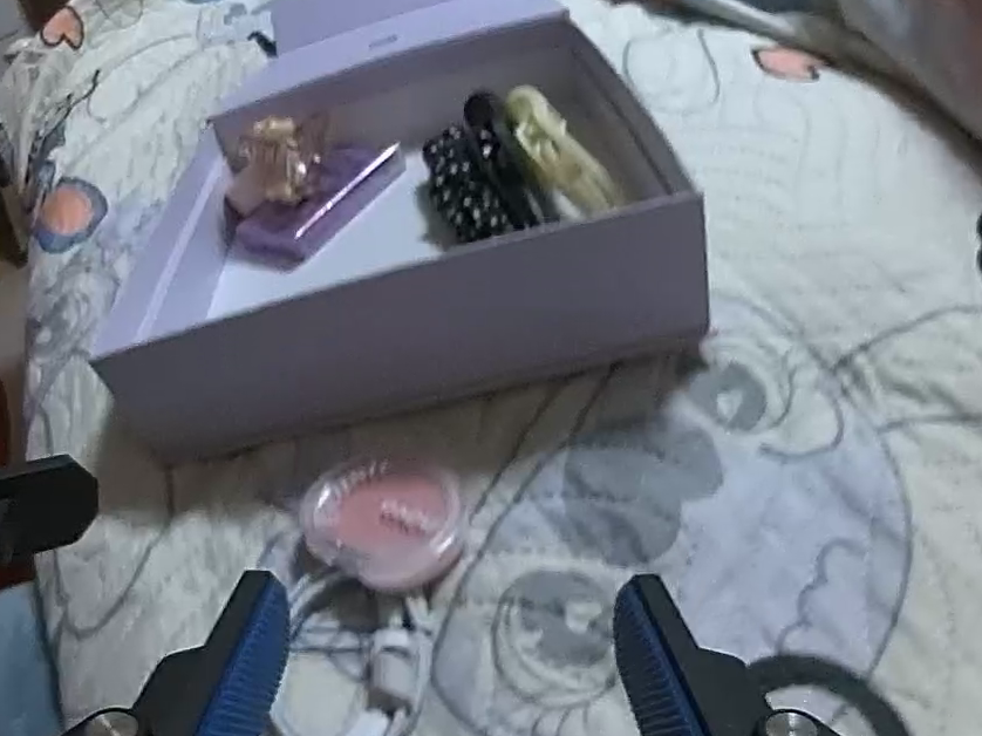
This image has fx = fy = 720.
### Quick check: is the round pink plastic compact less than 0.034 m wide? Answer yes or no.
no

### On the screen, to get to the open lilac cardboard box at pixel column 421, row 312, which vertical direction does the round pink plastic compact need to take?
up

